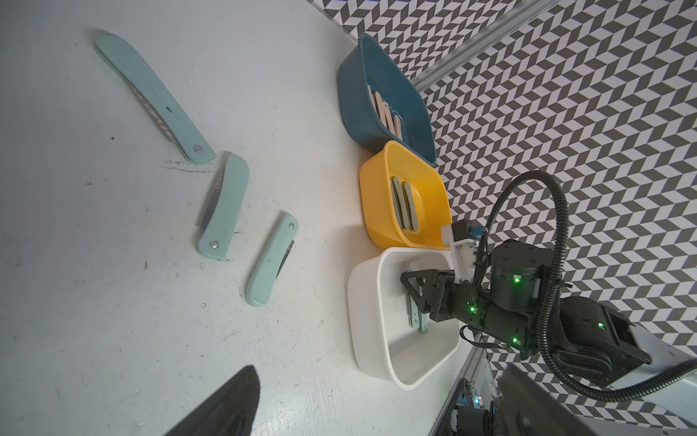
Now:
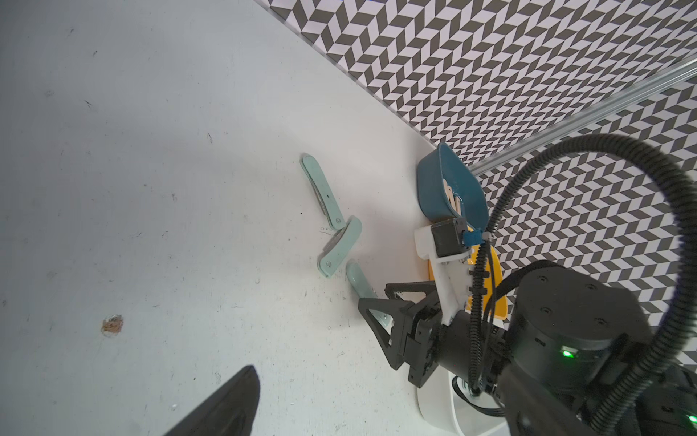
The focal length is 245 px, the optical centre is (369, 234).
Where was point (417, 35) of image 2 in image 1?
out of view
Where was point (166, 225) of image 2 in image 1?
out of view
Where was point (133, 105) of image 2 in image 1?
out of view
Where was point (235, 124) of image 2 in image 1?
out of view
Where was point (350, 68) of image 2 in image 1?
out of view
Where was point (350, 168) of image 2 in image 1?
[206, 73]
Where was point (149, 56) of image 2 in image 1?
out of view
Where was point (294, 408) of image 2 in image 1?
out of view
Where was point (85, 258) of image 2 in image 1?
out of view
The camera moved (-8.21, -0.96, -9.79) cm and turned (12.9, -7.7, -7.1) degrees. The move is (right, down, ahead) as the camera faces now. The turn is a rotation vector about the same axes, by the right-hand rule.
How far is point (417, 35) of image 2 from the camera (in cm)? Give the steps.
In image 1: out of view, so can't triangulate
Estimated depth ≈ 43.5 cm
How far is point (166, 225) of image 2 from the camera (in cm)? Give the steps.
In image 1: out of view, so can't triangulate
Estimated depth ≈ 19.5 cm
